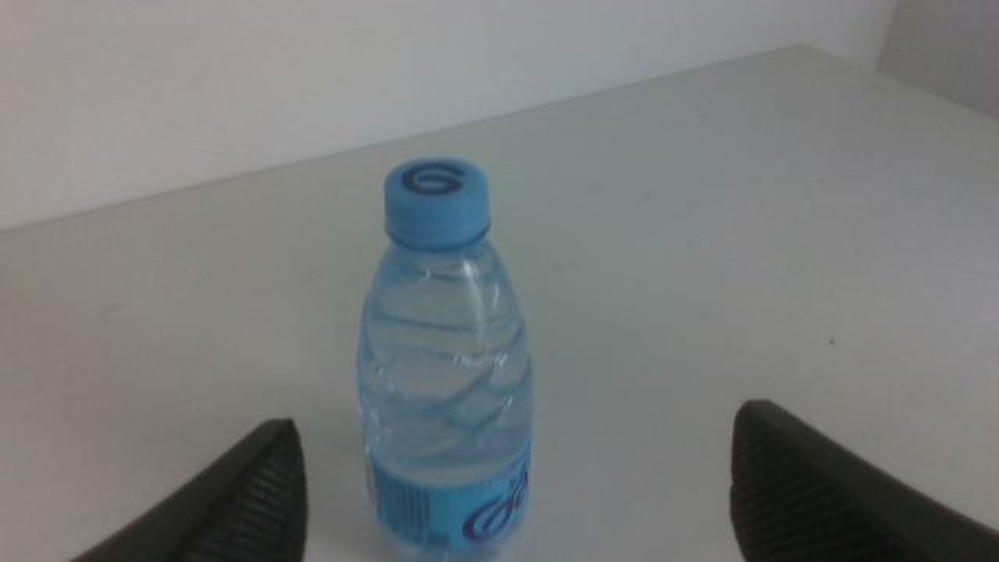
Please report the distance between the lens and the bottle.
around 0.235 meters

Determine the physical width of the cap.
around 0.031 meters

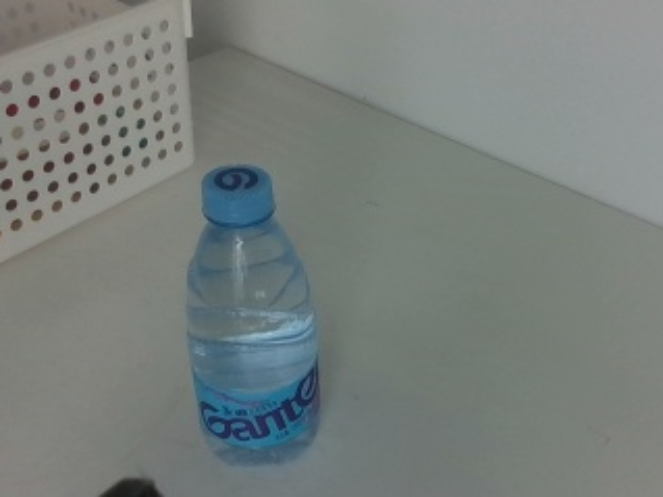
Please report the distance between the lens and the bottle at <252, 331>.
around 0.437 meters

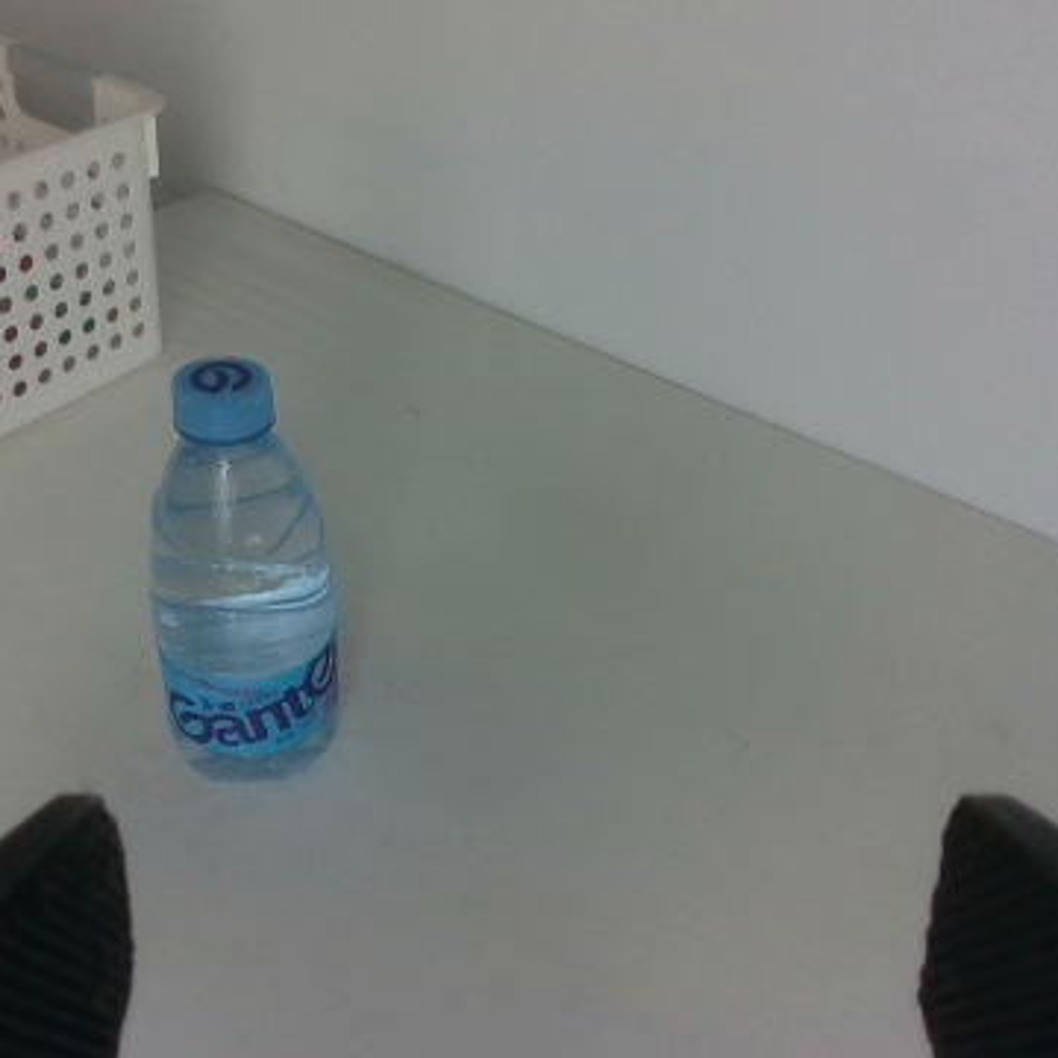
Please report the distance between the lens and the bottle at <242, 559>.
around 0.432 meters

